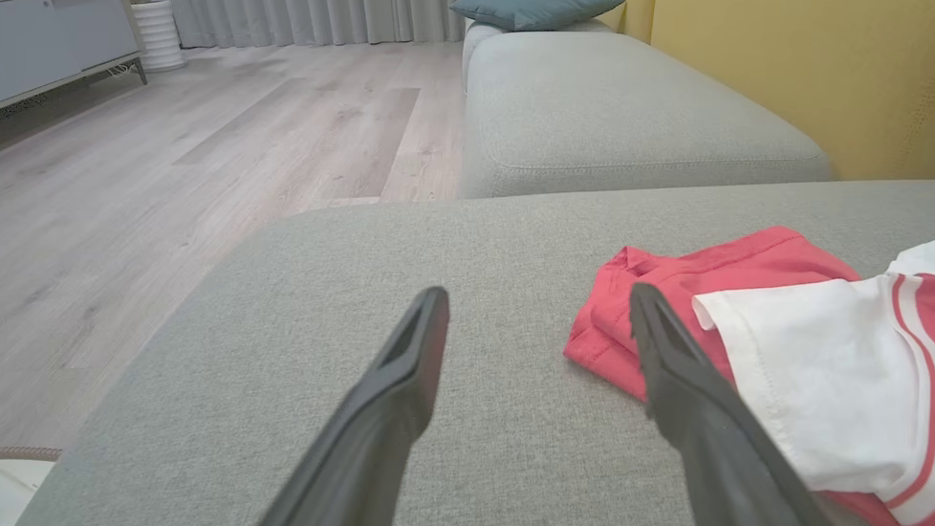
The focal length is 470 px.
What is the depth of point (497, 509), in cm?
21.3
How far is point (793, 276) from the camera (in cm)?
30.8
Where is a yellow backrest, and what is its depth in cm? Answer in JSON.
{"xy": [912, 24], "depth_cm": 60.5}
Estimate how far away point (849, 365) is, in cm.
22.4
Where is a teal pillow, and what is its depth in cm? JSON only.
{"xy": [538, 2], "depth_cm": 158.3}
